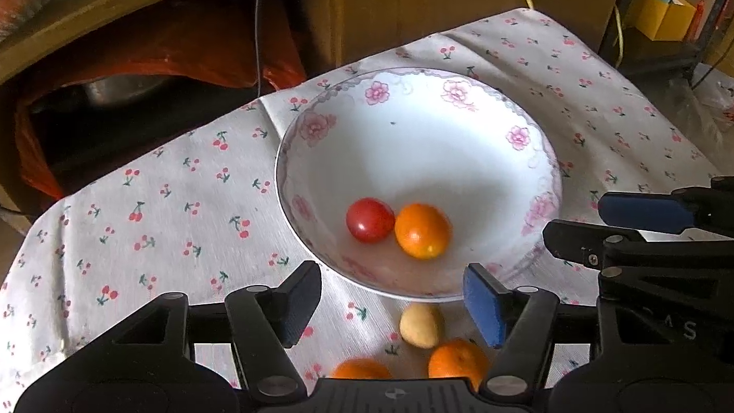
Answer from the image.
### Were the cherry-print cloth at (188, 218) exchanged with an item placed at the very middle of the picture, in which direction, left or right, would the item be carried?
left

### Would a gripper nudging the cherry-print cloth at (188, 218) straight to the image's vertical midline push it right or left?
right

